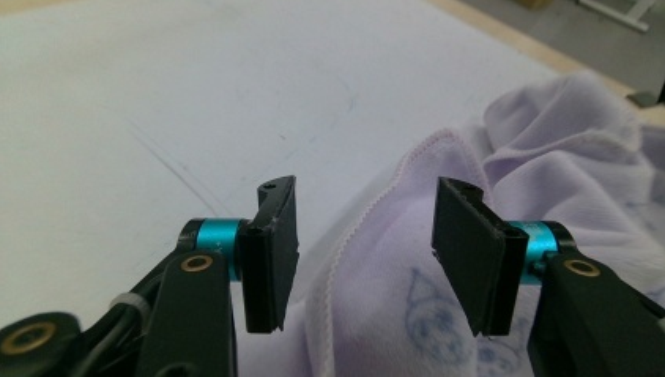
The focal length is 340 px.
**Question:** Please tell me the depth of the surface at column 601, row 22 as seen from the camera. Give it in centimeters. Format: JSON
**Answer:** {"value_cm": 234.4}

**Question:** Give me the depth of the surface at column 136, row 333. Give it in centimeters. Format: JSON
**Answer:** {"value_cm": 6.0}

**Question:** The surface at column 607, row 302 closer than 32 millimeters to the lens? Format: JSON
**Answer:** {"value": false}

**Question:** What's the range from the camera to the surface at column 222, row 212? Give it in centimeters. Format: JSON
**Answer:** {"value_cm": 16.4}

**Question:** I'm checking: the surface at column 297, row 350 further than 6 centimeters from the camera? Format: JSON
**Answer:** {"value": true}

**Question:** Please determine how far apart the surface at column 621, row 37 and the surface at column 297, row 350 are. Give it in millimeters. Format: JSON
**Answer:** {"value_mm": 3061}

